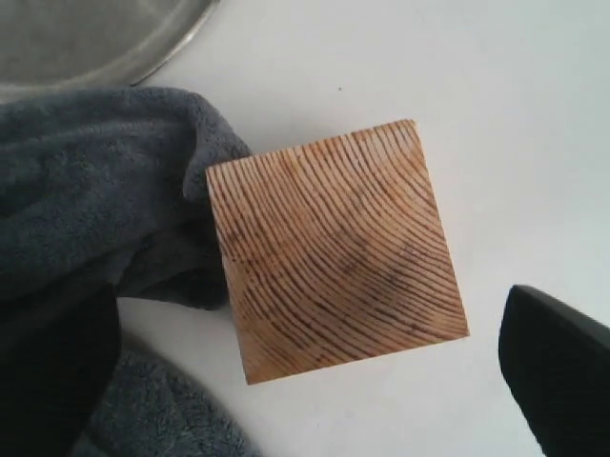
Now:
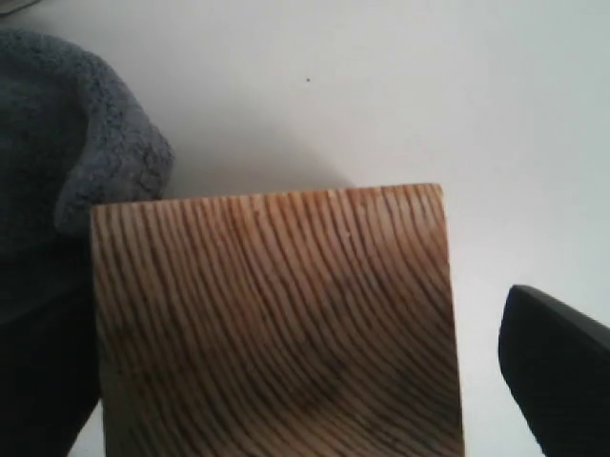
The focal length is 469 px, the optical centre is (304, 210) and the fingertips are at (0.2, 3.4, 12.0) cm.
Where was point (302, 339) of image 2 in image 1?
[338, 229]
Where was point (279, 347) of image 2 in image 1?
[325, 235]
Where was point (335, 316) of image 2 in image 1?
[357, 212]
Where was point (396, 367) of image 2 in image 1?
[401, 239]
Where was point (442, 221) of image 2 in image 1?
[418, 141]
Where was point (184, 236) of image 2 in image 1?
[258, 177]
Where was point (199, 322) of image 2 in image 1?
[274, 225]
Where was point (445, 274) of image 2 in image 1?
[425, 176]
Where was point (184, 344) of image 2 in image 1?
[267, 239]
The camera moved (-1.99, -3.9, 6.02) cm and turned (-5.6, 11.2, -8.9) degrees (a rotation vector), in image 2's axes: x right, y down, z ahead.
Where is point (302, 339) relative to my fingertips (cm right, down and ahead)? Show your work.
Same point in image 1: (338, 229)
Lens distortion: small
Without the rotation = (338, 229) rotated by (5.6, -11.2, 8.9) degrees = (246, 181)
Parallax in y = 181 - 339 = -158 px
Pixels from centre = 181 - 210 = -29 px
Depth = (focal length · move down - pixels from centre · move ahead) / parallax = (469 · (-3.9) - (-29) · 6.02) / (-158) = (-1829.1 - (-174.58)) / (-158) = -1654.52 / (-158) = 10.5 cm
Right of the camera = (x - centre x) · depth / focal length = (302 - 304) · 10.5 / 469 = 0.0 cm
Down from the camera = (y - centre y) · depth / focal length = (339 - 210) · 10.5 / 469 = 2.9 cm
Offset = (right, down, depth) - fingertips = (0.0, 2.9, 10.5) - (0.2, 3.4, 12.0) = (-0.2, -0.5, -1.5) cm
Between the fingers? yes
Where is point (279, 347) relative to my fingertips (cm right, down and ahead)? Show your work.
Same point in image 1: (325, 235)
Lens distortion: small
Without the rotation = (325, 235) rotated by (5.6, -11.2, 8.9) degrees = (232, 185)
Parallax in y = 185 - 347 = -162 px
Pixels from centre = 185 - 210 = -25 px
Depth = (focal length · move down - pixels from centre · move ahead) / parallax = (469 · (-3.9) - (-25) · 6.02) / (-162) = (-1829.1 - (-150.5)) / (-162) = -1678.6 / (-162) = 10.4 cm
Right of the camera = (x - centre x) · depth / focal length = (279 - 304) · 10.4 / 469 = -0.6 cm
Down from the camera = (y - centre y) · depth / focal length = (347 - 210) · 10.4 / 469 = 3.0 cm
Offset = (right, down, depth) - fingertips = (-0.6, 3.0, 10.4) - (0.2, 3.4, 12.0) = (-0.8, -0.4, -1.6) cm
Between the fingers? yes
